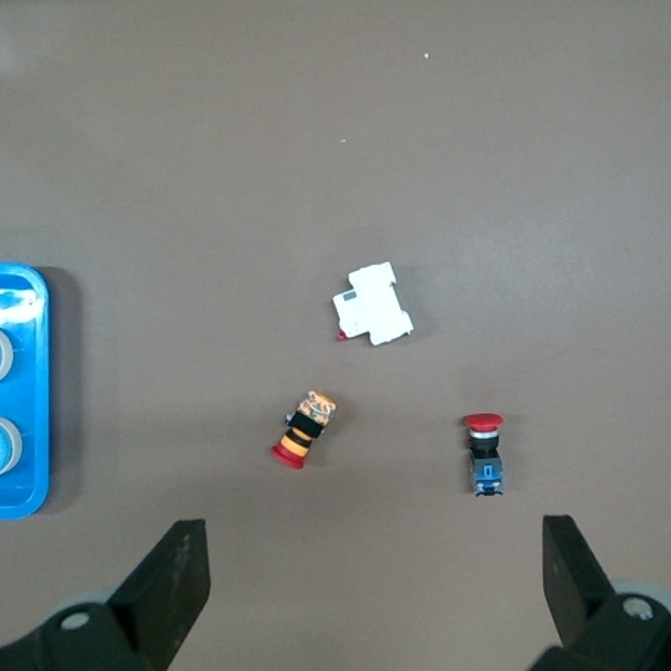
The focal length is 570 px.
(1) whats the distance gripper tips -> the red-capped button at pixel (478, 421)
I need it in mm. A rough figure will do. Just the number.
Solution: 423
